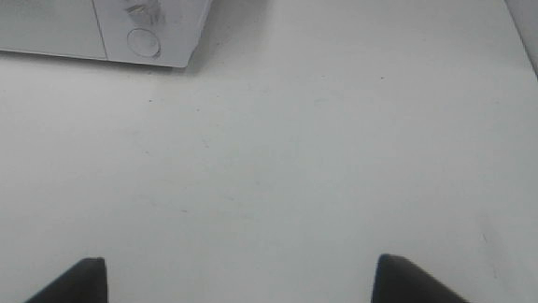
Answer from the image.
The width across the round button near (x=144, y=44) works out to 1.3 in.
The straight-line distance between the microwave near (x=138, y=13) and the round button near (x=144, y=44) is 1.5 in.
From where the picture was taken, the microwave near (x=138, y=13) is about 18.8 in away.
